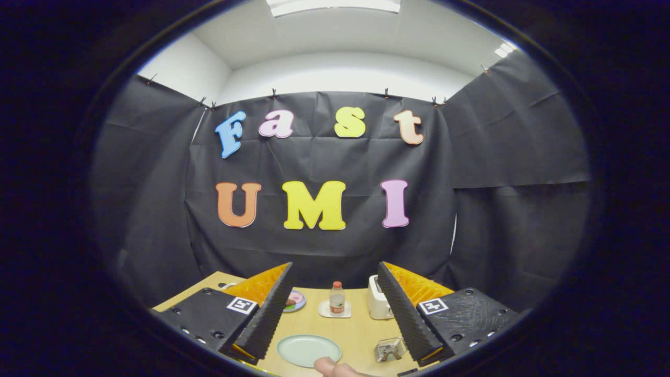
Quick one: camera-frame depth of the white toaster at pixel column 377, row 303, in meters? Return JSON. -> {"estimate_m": 0.462}
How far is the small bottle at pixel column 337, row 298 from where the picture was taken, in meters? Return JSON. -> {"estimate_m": 0.497}
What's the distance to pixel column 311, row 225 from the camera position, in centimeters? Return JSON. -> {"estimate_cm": 91.6}
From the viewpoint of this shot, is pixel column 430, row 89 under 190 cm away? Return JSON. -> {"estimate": true}
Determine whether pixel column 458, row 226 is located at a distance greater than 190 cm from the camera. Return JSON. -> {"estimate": false}
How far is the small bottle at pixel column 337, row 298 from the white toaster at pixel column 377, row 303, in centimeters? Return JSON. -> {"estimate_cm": 14.7}
